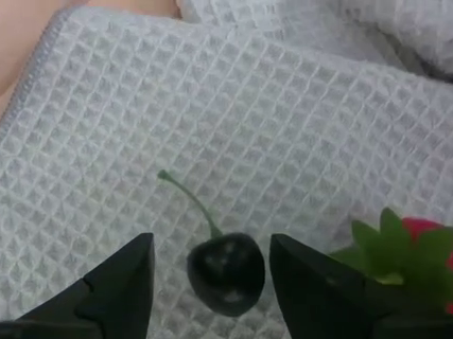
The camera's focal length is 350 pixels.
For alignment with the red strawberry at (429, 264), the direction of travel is right.
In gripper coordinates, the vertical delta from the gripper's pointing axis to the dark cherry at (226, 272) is 0.6cm down.
